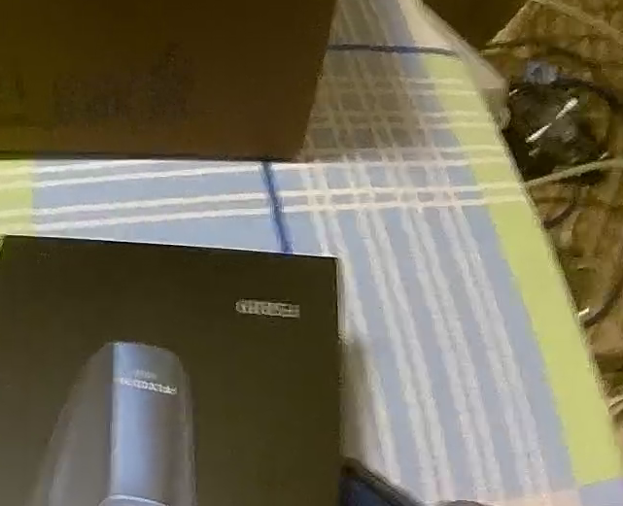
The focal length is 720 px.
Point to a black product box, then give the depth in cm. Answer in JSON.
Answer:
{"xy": [152, 429], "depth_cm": 12.0}

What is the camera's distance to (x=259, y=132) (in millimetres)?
226

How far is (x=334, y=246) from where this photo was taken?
22.4cm

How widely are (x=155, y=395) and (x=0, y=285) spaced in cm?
4.0

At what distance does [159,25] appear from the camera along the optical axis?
18.4 centimetres

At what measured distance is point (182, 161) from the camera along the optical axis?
0.233m

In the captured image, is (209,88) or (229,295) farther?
(209,88)

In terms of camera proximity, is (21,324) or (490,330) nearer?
(21,324)

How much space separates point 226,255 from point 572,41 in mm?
736

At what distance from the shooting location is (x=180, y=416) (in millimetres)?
124

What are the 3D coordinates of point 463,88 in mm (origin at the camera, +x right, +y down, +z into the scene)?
(61, -64, 277)

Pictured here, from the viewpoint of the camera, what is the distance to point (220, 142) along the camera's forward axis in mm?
227

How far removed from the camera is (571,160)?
702 millimetres

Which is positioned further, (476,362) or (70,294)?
(476,362)

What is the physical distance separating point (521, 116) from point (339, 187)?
541 mm

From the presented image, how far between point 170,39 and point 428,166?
0.337 ft

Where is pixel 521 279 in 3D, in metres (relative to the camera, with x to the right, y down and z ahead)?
(0.069, 0.008, 0.229)

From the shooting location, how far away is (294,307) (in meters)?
0.142
